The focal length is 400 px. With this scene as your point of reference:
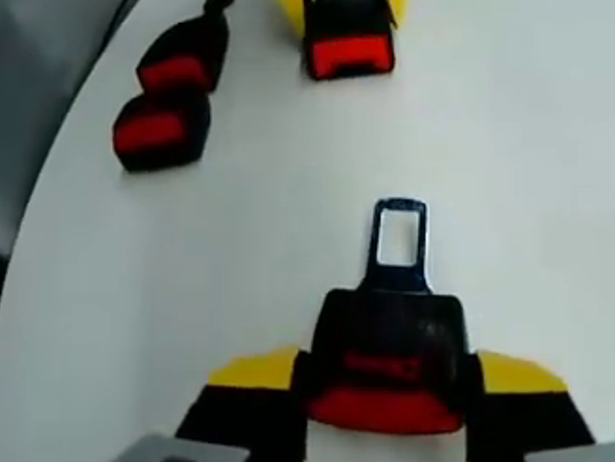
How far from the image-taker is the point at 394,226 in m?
0.16

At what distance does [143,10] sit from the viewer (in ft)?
1.12

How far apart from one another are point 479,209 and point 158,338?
0.15 metres

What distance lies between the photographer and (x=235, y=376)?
9.3 cm

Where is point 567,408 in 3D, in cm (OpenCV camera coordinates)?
(5.4, 4.1, 6.7)

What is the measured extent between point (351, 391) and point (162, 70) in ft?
0.65

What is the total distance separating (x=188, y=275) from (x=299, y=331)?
0.188 feet

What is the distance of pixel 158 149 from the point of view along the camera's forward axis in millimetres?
189

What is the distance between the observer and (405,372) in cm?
10.4

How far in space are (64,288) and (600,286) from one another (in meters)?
0.25

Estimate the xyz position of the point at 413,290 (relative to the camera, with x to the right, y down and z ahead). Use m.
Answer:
(0.038, 0.022, 0.139)

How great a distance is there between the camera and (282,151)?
7.75 inches

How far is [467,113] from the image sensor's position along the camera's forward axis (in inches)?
7.32

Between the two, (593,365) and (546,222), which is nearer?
(593,365)

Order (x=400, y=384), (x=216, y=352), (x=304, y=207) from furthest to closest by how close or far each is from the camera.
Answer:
(x=304, y=207), (x=216, y=352), (x=400, y=384)

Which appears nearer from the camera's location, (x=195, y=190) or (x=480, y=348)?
(x=480, y=348)

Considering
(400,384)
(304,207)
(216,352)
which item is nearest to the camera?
(400,384)

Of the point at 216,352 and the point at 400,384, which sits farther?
the point at 216,352

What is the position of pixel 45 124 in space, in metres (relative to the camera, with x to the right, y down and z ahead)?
(-0.228, -0.079, 0.277)

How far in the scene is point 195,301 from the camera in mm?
165

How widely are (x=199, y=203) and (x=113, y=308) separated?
68 millimetres

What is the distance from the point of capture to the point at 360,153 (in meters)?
0.19

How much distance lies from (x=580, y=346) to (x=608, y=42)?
22.2 centimetres
